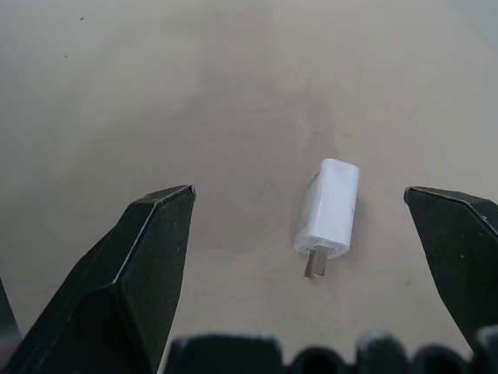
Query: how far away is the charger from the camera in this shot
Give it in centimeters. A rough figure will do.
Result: Approximately 16 centimetres.
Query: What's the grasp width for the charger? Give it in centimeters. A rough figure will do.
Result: Approximately 3 centimetres.
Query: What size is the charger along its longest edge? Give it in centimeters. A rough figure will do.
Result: Approximately 6 centimetres.
